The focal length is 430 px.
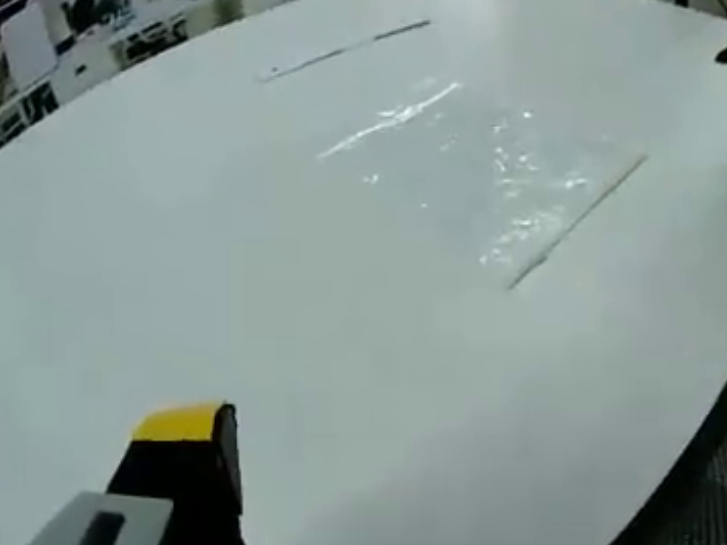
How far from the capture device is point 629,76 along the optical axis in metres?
0.360

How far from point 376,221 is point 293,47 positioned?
49.4 cm

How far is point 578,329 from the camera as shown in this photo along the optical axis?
191 millimetres

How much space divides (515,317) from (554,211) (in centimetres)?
8.7

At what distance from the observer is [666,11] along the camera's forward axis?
1.744ft

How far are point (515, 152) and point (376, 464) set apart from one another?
24.2 cm

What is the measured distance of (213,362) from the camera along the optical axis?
23.1 cm

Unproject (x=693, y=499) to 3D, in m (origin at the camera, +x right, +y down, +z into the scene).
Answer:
(0.124, 0.103, 0.123)

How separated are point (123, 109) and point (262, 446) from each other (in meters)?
0.671

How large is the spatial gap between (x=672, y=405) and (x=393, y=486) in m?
0.126

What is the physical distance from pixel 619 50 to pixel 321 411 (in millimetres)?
522

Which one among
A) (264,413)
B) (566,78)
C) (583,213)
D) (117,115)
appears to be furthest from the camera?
(117,115)

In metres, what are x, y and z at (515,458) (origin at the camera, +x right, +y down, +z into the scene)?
(0.057, 0.079, 0.160)

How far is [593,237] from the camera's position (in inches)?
8.92

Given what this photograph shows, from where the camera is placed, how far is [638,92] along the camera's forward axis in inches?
13.09

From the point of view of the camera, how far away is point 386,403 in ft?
0.634

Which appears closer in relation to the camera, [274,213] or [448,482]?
[448,482]

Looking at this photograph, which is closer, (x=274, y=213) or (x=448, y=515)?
(x=448, y=515)

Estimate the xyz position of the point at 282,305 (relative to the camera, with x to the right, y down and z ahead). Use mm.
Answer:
(-47, 19, 249)

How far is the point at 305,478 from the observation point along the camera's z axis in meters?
0.176

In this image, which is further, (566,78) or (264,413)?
(566,78)

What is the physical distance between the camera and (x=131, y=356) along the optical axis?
0.810 feet

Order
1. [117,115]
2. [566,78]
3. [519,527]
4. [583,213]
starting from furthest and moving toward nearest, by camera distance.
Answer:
1. [117,115]
2. [566,78]
3. [583,213]
4. [519,527]
